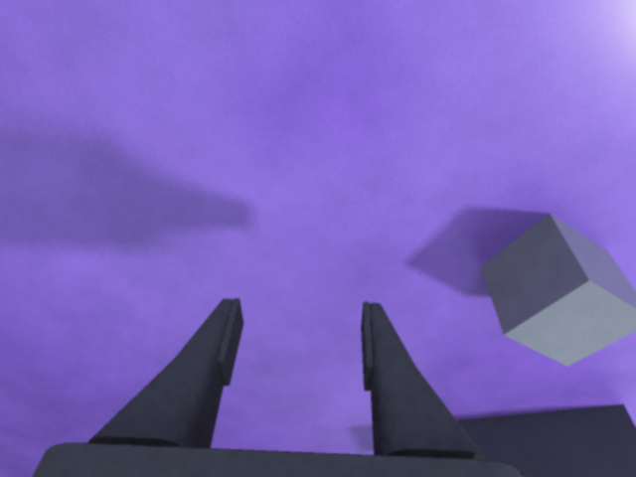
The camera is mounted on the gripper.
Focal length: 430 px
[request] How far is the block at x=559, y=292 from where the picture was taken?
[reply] 15.4 cm.
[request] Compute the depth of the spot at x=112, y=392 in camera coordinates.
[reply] 29.0 cm.
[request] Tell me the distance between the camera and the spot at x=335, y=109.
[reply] 15.0 cm.
